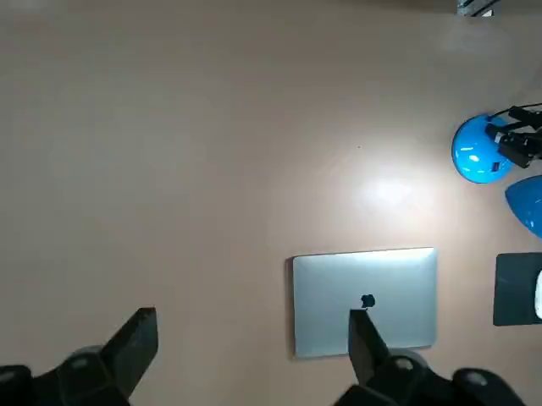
Compute the norm of the vector from pixel (90, 187) to pixel (12, 200).
a: 0.040 m
b: 0.140 m
c: 0.263 m
d: 0.075 m
b: 0.140 m

What's the distance to pixel (90, 187) from the camera position?
a: 0.610 m
b: 0.224 m
c: 0.370 m
d: 0.136 m
a: 0.610 m

Find the distance between pixel (21, 259) and pixel (262, 103).
a: 0.771 m
b: 0.539 m
b: 0.539 m

